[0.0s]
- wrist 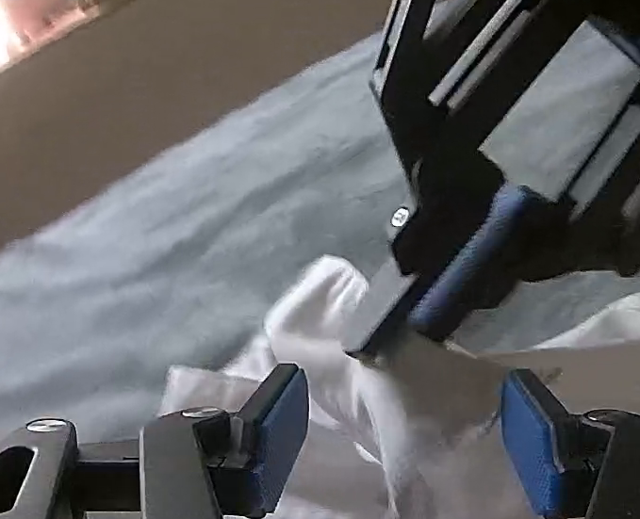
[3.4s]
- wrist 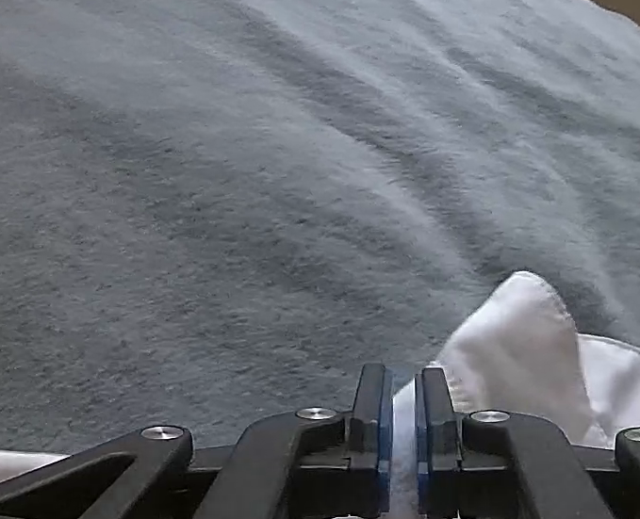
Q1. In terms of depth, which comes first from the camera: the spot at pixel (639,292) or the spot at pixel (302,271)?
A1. The spot at pixel (302,271)

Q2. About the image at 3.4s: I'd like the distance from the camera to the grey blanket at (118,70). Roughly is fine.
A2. 24cm

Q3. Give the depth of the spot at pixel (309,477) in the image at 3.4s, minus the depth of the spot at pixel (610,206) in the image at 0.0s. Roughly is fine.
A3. -8cm

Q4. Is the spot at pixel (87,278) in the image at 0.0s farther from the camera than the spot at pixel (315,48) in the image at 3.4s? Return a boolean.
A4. True

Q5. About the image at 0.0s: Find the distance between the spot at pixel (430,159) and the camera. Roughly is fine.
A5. 16cm

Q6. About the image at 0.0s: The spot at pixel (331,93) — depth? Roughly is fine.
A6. 64cm

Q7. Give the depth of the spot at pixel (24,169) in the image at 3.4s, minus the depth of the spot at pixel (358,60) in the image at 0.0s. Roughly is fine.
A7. -50cm

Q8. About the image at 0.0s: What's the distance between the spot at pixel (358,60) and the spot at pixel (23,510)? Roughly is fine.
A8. 66cm

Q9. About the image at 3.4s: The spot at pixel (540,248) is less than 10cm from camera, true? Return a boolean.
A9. False

